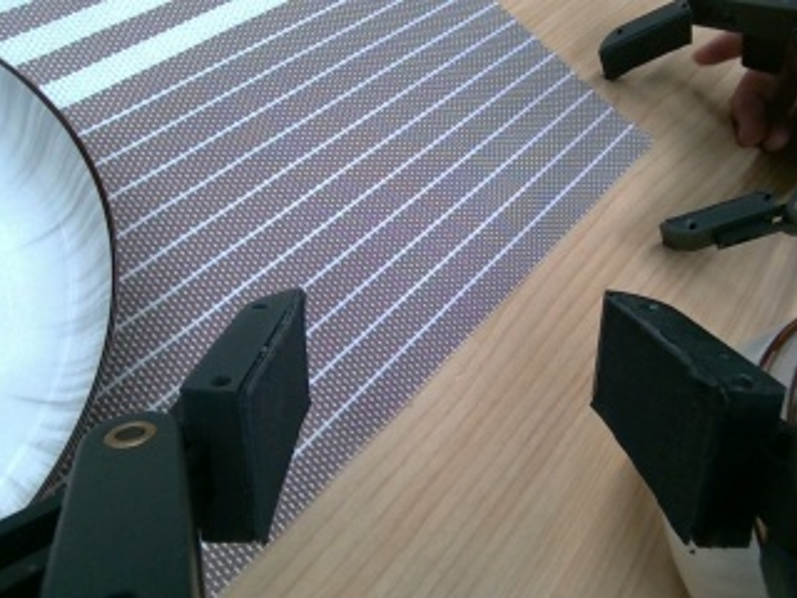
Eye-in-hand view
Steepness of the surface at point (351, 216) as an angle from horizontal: 0°
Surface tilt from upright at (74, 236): 43°
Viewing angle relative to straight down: 26°
